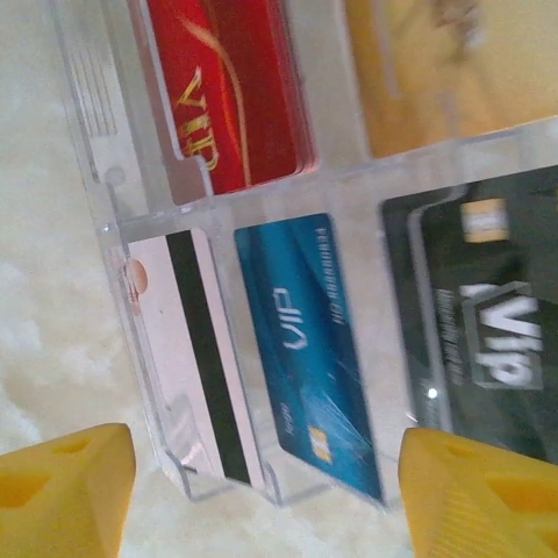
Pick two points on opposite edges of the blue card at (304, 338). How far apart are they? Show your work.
Real size ≈ 8.5 cm
Endpoints: (281, 222), (332, 477)
Apparent size = √((332 - 281)² + (477 - 222)²) = 260 px
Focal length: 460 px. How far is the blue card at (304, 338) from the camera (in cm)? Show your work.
Depth = focal length · real size / apparent size = 460 · 8.5 / 260 = 15.0 cm
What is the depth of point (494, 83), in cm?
10.7
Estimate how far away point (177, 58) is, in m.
0.129
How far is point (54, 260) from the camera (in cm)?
16.6
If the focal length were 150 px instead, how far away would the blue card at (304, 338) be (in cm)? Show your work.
Depth = focal length · real size / apparent size = 150 · 8.5 / 260 = 4.9 cm
